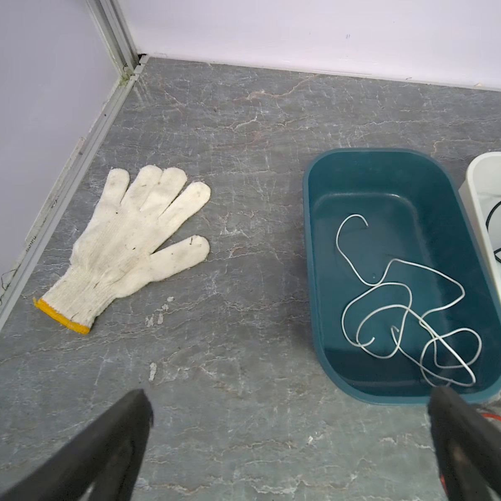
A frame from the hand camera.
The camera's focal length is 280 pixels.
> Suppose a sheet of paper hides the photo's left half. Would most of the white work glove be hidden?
yes
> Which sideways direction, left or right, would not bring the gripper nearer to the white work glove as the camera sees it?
right
